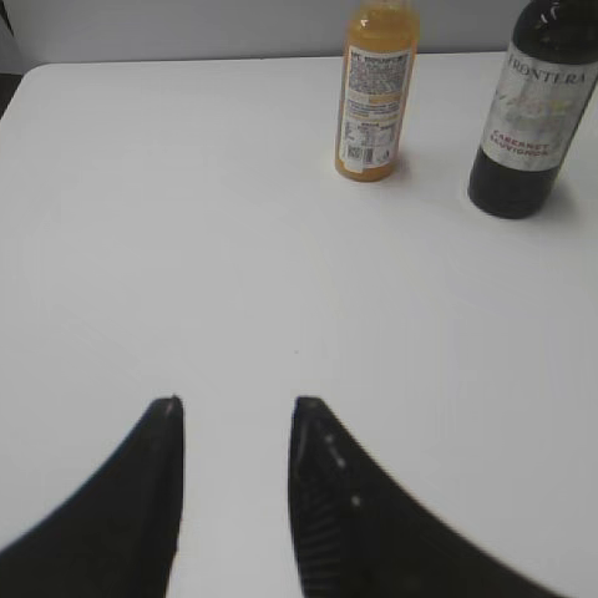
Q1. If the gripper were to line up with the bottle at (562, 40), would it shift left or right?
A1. right

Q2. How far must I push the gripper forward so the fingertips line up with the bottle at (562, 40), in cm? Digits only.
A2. 27.0

